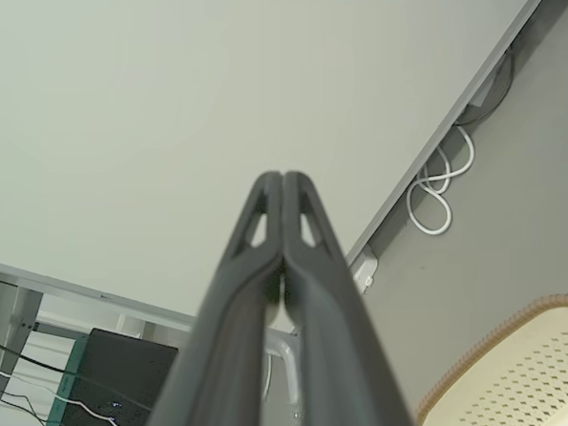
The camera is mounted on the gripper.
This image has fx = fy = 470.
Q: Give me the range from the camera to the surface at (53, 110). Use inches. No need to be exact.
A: 29 in
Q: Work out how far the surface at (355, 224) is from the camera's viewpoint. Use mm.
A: 927 mm
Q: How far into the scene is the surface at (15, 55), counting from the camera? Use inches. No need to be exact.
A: 27 in
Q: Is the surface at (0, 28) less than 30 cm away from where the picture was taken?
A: No
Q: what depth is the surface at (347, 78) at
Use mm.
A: 736 mm
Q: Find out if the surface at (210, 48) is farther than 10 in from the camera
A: Yes
